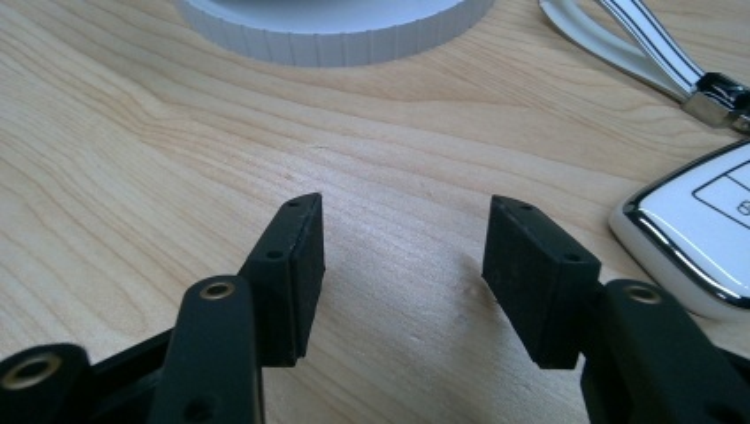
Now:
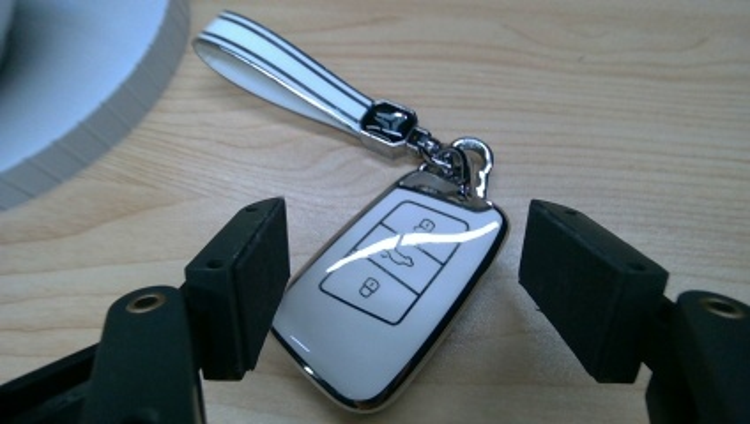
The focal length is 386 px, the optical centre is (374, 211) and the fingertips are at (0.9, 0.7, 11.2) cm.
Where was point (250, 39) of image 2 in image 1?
out of view
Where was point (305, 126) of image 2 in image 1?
[620, 78]
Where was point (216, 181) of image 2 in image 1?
[538, 98]
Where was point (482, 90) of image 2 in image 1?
out of view
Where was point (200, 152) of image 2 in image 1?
[521, 72]
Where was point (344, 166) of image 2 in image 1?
[662, 120]
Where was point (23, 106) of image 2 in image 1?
out of view
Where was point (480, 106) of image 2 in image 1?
out of view
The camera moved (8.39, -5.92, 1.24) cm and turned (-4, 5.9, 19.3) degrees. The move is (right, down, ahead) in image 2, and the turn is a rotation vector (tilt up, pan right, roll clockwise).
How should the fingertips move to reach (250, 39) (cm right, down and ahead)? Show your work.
Match in image 1: out of view, so can't triangulate
Depth ≈ 13.4 cm
Right of the camera = (x − centre x) × depth ÷ focal length = (250 − 374) × 13.4 ÷ 386 = -4.3 cm
Down from the camera = (y − centre y) × depth ÷ focal length = (39 − 211) × 13.4 ÷ 386 = -6.0 cm
From the fingertips = (right, down, depth) − fingertips = (-4.3, -6.0, 13.4) − (0.9, 0.7, 11.2) = (-5.2, -6.7, 2.2) cm
Between the fingers? no
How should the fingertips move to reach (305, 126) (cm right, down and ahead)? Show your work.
Match in image 1: (620, 78)
Lens distortion: small
Without the rotation = (620, 78) rotated by (4, -5.9, -19.3) degrees = (515, -12)
Shift in x = 515 − 305 = 210 px
Pixels from centre = 515 − 374 = 141 px
Depth = (focal length × move right − pixels from centre × move ahead) ÷ shift = (386 × 8.39 − 141 × 1.24) ÷ 210 = (3238.54 − 174.84) ÷ 210 = 3063.7 ÷ 210 = 14.6 cm
Right of the camera = (x − centre x) × depth ÷ focal length = (305 − 374) × 14.6 ÷ 386 = -2.6 cm
Down from the camera = (y − centre y) × depth ÷ focal length = (126 − 211) × 14.6 ÷ 386 = -3.2 cm
From the fingertips = (right, down, depth) − fingertips = (-2.6, -3.2, 14.6) − (0.9, 0.7, 11.2) = (-3.5, -3.9, 3.4) cm
Between the fingers? no
